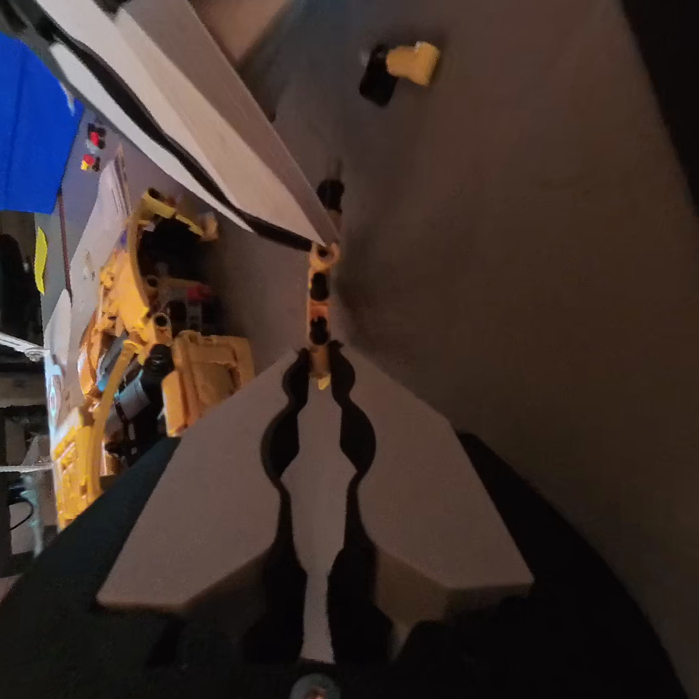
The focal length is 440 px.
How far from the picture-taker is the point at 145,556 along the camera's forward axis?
6.5 cm

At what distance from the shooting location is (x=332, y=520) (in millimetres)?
162

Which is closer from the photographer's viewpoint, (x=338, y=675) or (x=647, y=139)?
(x=338, y=675)

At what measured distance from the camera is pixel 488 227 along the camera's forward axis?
124 mm

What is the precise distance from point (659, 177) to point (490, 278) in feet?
0.128

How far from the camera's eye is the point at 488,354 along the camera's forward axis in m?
0.121

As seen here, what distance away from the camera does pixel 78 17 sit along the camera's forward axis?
0.104m

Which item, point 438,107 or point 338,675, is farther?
point 438,107

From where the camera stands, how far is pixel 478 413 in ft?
0.400

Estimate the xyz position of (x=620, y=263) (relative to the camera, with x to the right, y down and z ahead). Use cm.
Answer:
(5.8, -1.8, 10.1)

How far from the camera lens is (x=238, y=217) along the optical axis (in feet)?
0.441

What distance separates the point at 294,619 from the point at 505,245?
159mm

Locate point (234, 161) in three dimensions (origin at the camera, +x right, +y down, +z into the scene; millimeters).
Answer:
(-28, -45, 111)

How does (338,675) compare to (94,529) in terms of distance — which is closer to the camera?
(338,675)

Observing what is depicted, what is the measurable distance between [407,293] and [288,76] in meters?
0.115

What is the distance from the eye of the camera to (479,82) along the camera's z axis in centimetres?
12.9

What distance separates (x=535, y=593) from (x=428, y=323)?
0.084 metres

